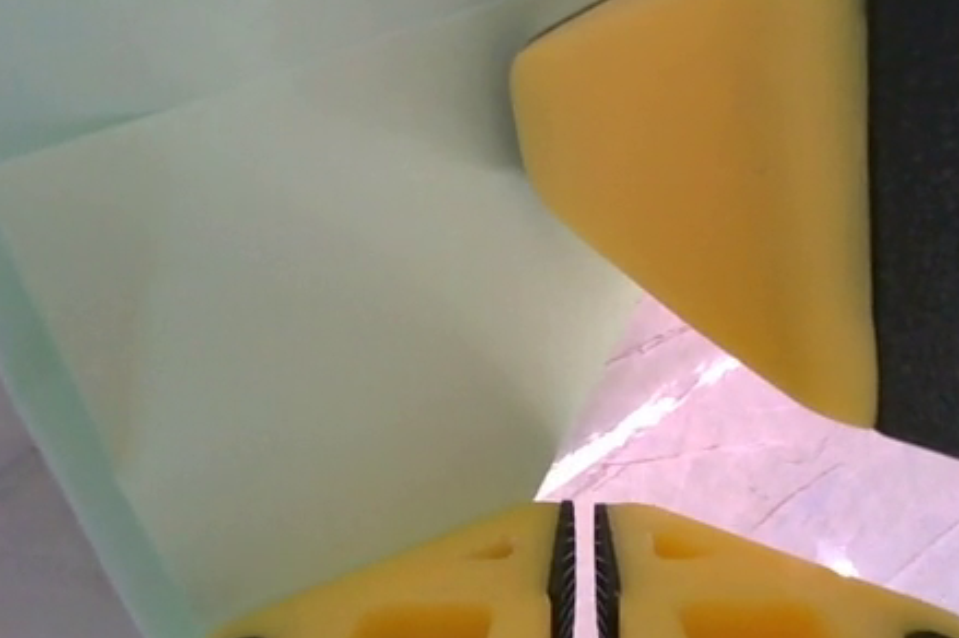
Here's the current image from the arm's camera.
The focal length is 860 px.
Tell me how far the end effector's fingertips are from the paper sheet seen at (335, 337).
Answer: approx 36 mm
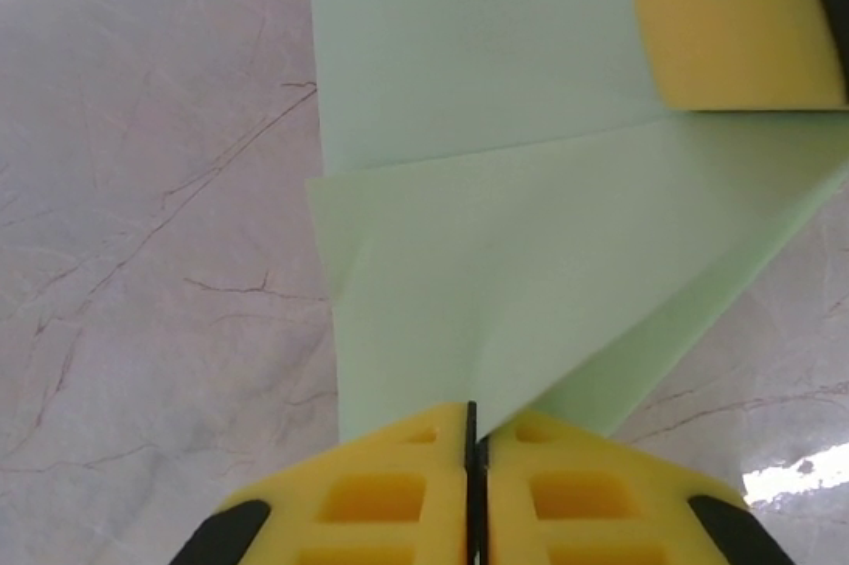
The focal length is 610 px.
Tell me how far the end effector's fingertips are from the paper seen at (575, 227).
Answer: approx 37 mm
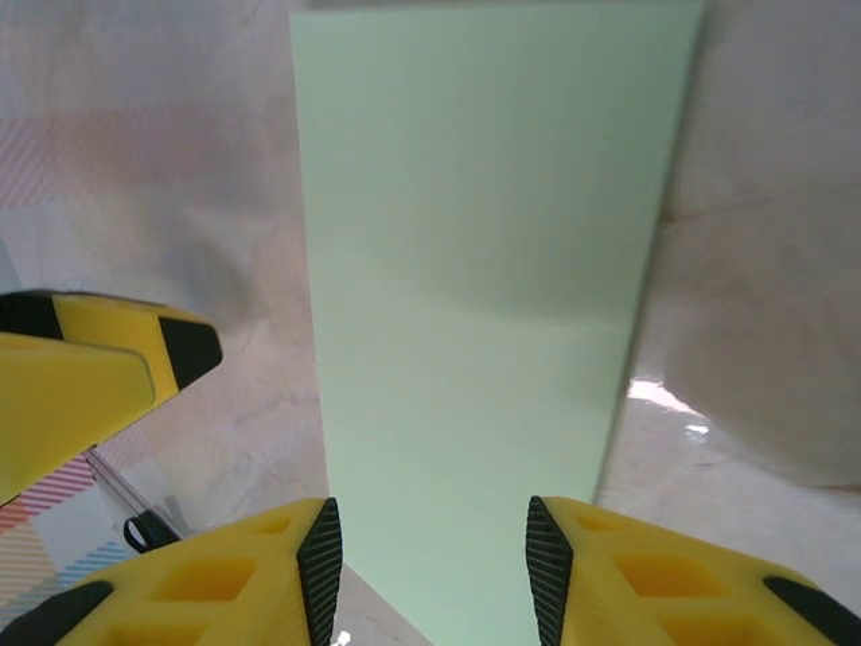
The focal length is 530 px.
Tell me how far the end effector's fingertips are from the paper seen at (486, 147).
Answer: approx 75 mm
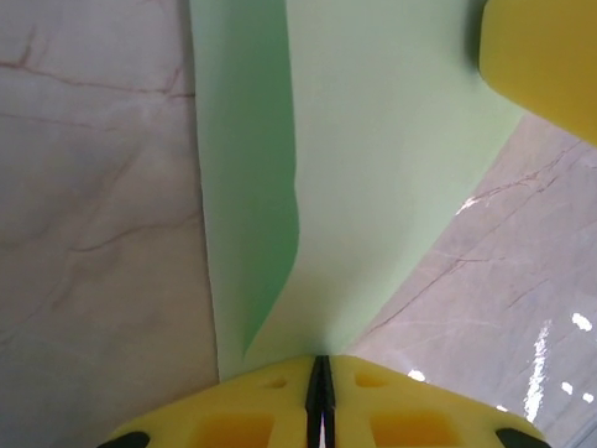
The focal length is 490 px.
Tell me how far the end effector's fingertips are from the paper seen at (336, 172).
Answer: approx 43 mm
